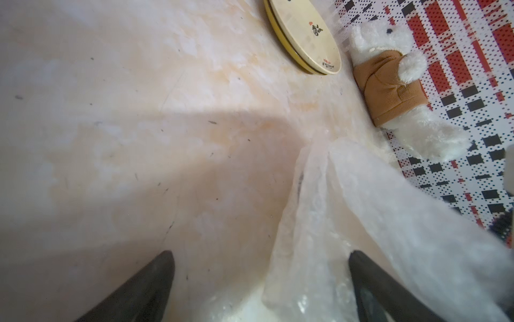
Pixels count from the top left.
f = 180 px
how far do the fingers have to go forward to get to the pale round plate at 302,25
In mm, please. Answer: 251 mm
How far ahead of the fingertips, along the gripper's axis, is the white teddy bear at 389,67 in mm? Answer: 315 mm
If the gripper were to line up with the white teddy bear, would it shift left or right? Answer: right
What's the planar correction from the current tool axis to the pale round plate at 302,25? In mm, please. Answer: right by 63 mm; up by 132 mm
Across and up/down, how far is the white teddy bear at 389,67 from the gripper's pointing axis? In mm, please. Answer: right by 248 mm; up by 78 mm
